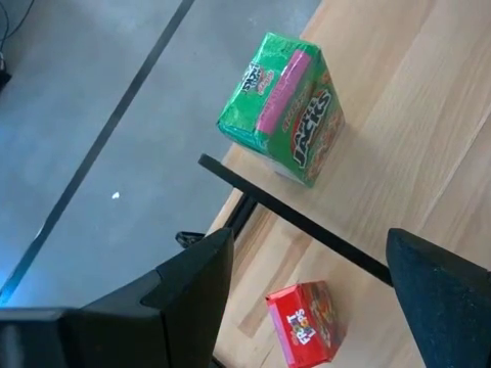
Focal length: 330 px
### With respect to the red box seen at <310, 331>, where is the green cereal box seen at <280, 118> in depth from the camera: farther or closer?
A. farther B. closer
B

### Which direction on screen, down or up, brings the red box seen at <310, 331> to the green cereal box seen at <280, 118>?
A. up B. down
A

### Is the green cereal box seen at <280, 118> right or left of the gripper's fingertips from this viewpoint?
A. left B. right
A

